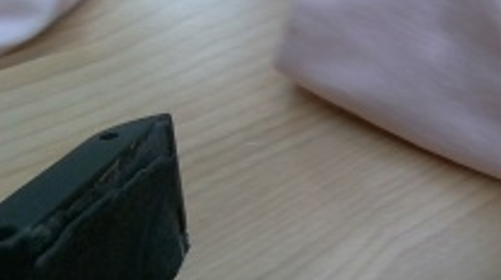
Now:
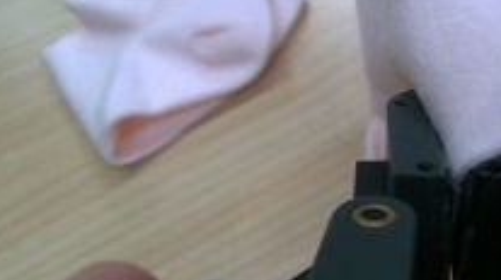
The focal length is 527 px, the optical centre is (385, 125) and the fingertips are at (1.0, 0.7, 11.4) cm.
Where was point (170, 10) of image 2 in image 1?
out of view
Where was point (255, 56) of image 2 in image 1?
[37, 10]
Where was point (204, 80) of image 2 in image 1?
out of view
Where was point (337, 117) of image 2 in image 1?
[134, 89]
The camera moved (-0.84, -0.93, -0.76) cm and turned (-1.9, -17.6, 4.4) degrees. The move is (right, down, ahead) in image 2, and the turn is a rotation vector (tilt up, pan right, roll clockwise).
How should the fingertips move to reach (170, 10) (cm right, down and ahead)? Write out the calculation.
In image 1: out of view, so can't triangulate
Depth ≈ 19.9 cm
Right of the camera = (x − centre x) × depth / focal length = (170 − 385) × 19.9 / 527 = -8.1 cm
Down from the camera = (y − centre y) × depth / focal length = (10 − 125) × 19.9 / 527 = -4.3 cm
Offset = (right, down, depth) − fingertips = (-8.1, -4.3, 19.9) − (1.0, 0.7, 11.4) = (-9.1, -5.0, 8.5) cm
Between the fingers? no
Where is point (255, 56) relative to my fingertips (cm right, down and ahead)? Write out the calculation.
In image 1: (37, 10)
Lens distortion: small
Without the rotation = (37, 10) rotated by (1.9, 17.6, -4.4) degrees = (227, 26)
Disparity in y = 26 − 56 = -30 px
Pixels from centre = 26 − 125 = -99 px
Depth = (focal length × move down − pixels from centre × move ahead) / disparity = (527 × (-0.93) − (-99) × (-0.76)) / (-30) = (-490.11 − 75.24) / (-30) = -565.35 / (-30) = 18.8 cm
Right of the camera = (x − centre x) × depth / focal length = (255 − 385) × 18.8 / 527 = -4.6 cm
Down from the camera = (y − centre y) × depth / focal length = (56 − 125) × 18.8 / 527 = -2.5 cm
Offset = (right, down, depth) − fingertips = (-4.6, -2.5, 18.8) − (1.0, 0.7, 11.4) = (-5.6, -3.2, 7.4) cm
Between the fingers? no
